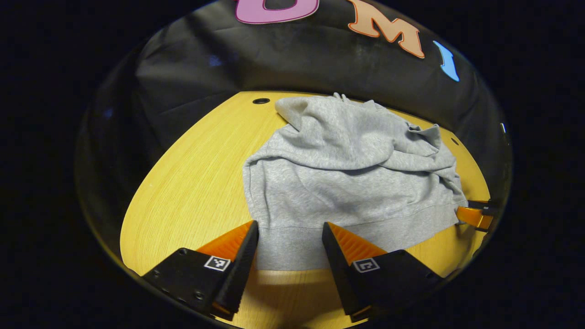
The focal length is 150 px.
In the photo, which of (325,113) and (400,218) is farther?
(325,113)

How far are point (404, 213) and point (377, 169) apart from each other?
0.088 metres

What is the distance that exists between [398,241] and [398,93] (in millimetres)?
557

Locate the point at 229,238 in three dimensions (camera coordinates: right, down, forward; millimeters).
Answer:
(-52, 68, 100)

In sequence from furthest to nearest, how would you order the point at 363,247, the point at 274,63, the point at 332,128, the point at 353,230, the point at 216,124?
the point at 274,63 > the point at 216,124 > the point at 332,128 > the point at 353,230 > the point at 363,247

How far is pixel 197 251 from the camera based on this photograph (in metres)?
0.073

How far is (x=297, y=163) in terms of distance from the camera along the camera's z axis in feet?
0.667

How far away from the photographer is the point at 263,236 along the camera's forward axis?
12.9cm

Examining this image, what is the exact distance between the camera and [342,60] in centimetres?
35.1

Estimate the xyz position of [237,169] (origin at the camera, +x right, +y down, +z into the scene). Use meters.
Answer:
(-0.080, 0.004, 0.203)

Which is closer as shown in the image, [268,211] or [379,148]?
[268,211]

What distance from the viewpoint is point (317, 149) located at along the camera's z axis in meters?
0.209

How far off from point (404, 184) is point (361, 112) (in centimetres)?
15.5

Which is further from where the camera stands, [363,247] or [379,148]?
[379,148]

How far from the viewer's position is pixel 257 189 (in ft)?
0.548

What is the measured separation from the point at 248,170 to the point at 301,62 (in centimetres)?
46.0

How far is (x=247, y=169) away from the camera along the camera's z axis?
0.190 m

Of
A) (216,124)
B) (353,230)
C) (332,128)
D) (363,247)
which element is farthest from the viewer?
(216,124)

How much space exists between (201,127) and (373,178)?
378 mm

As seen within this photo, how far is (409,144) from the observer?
21.8 centimetres

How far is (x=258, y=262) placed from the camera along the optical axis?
110 millimetres

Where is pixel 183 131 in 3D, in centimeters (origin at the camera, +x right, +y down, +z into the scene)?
(-47.7, -17.6, 49.7)

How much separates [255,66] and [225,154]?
15.91 inches
